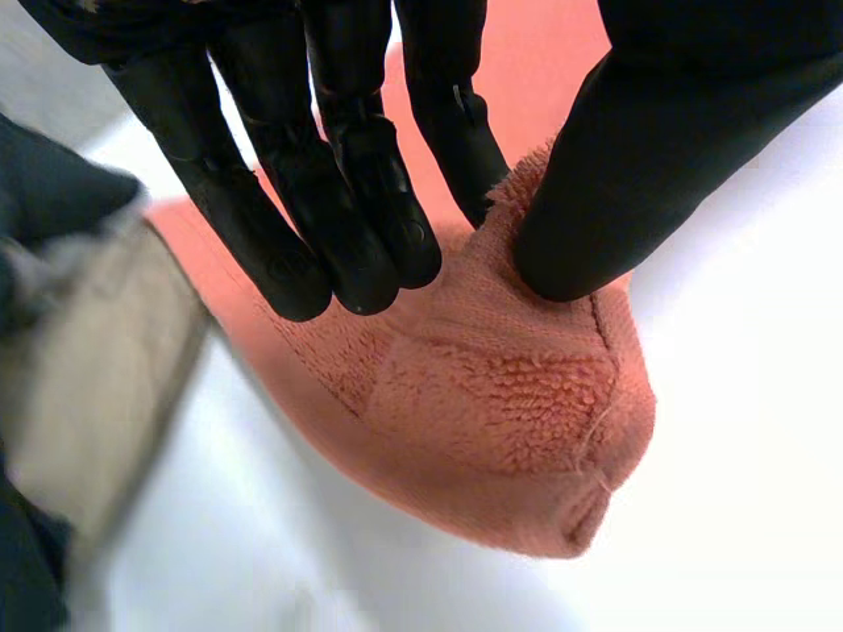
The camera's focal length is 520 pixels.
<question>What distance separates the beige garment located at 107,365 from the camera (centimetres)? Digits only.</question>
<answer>25.8</answer>
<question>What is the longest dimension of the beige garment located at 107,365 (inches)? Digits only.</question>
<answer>5.4</answer>
